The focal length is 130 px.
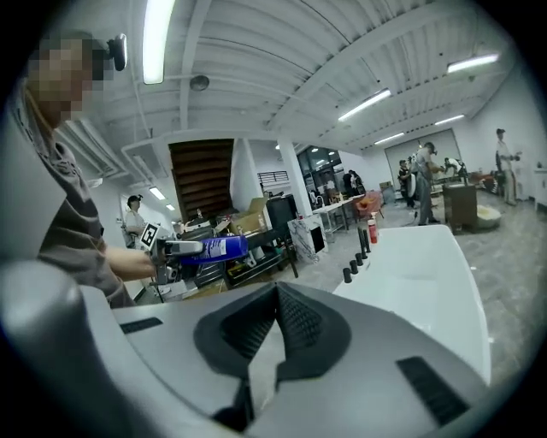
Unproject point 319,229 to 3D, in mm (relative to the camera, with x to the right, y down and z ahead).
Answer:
(775, 200, 2238)

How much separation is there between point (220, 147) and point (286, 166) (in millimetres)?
1535

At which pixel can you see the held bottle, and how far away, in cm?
(212, 249), 25.0 cm

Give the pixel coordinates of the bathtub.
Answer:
(427, 257)

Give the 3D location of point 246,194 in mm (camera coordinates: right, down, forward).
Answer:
(-650, -531, 2802)

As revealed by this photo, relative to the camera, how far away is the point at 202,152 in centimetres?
231.8

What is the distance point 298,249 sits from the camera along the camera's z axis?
238.4cm

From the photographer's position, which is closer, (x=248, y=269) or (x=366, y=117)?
(x=248, y=269)

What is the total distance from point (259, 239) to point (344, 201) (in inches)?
118.63

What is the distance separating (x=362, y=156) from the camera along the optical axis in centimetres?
511.0

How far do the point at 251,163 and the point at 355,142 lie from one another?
466.1 cm

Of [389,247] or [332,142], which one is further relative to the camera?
[332,142]

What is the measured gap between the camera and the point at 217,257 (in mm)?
248

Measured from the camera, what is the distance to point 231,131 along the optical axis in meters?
1.995

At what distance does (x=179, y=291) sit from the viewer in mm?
1639

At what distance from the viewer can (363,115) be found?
250.7cm

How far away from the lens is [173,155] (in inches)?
78.77

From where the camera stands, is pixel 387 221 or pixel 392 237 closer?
pixel 392 237

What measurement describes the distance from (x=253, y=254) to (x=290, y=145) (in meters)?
2.484
